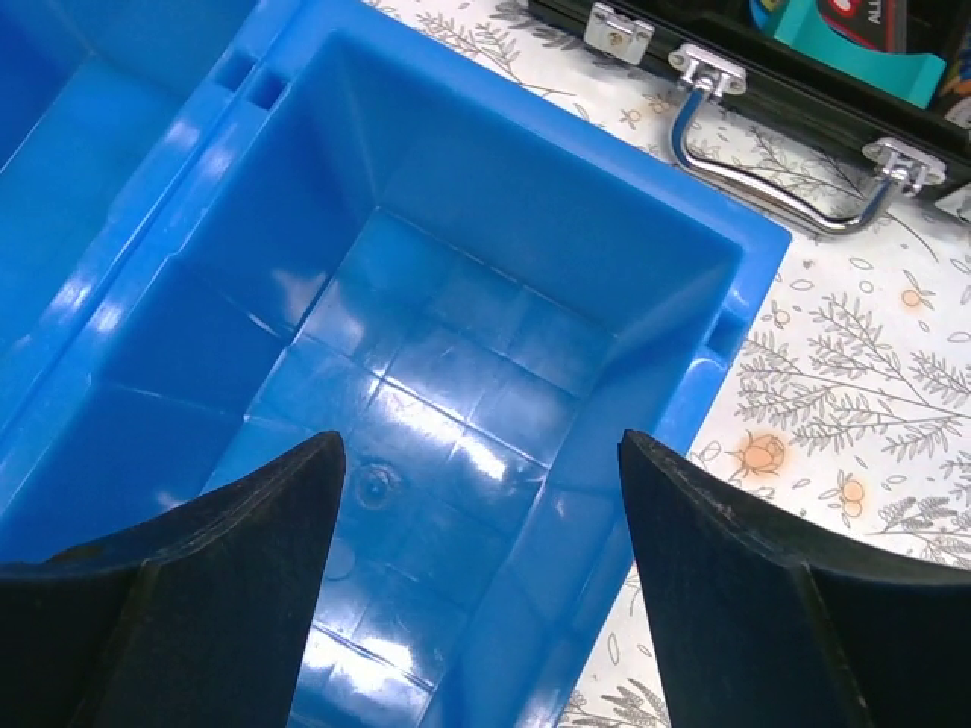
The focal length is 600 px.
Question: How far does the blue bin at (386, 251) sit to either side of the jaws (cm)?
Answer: left: 4.4

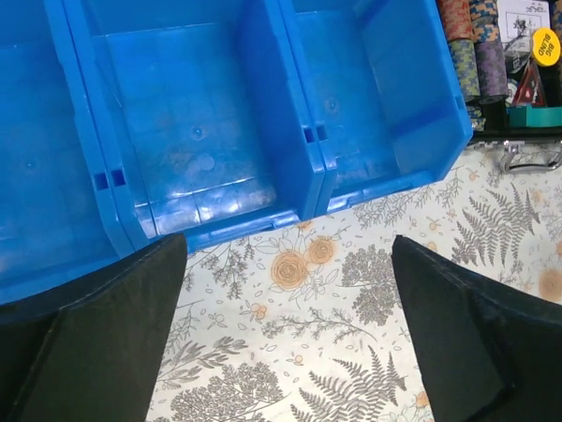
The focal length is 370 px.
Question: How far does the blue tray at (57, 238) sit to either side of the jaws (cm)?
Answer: left: 21.1

